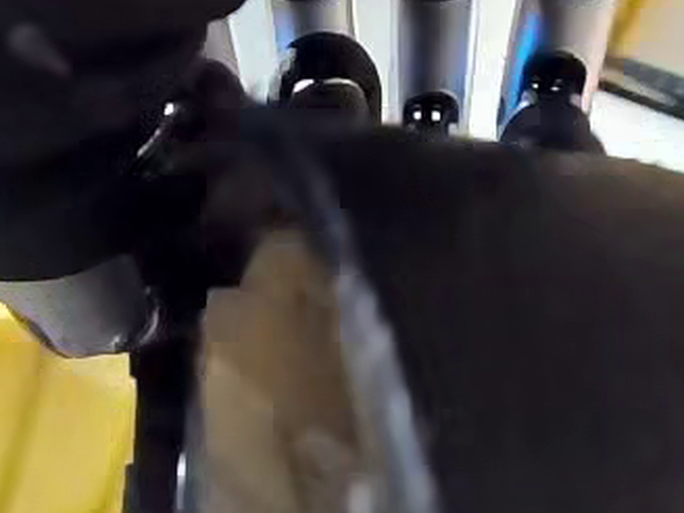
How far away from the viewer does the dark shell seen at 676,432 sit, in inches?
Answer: ~2.1 inches.
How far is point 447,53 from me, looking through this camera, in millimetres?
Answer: ~135 millimetres.
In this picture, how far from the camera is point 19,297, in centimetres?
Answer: ~7.9 centimetres.
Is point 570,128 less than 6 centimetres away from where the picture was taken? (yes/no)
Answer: No.
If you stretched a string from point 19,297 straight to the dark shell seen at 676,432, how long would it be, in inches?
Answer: ~2.9 inches.
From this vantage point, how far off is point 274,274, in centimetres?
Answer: ~6.8 centimetres.
